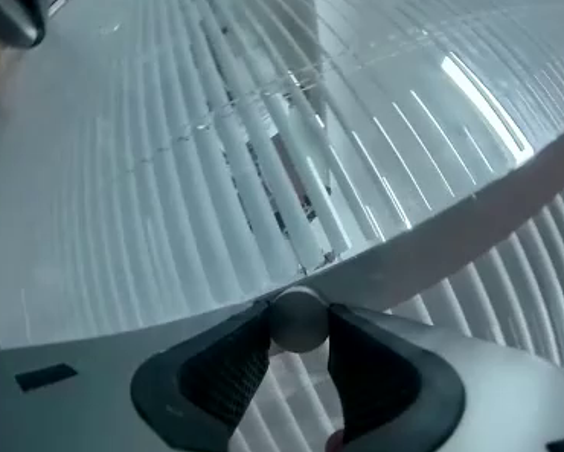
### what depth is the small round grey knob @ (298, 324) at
About 117 mm

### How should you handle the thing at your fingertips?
Keep a steady, gentle grip on both sides and move slowly so it doesn't slip.

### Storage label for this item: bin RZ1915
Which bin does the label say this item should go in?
Bin RZ1915

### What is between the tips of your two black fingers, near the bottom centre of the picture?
It is a small, round grey knob-like object.

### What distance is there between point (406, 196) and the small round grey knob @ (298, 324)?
About 100 mm

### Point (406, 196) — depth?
About 134 mm

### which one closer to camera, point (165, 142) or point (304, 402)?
Point (304, 402)

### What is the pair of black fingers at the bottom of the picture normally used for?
Gripping and holding objects

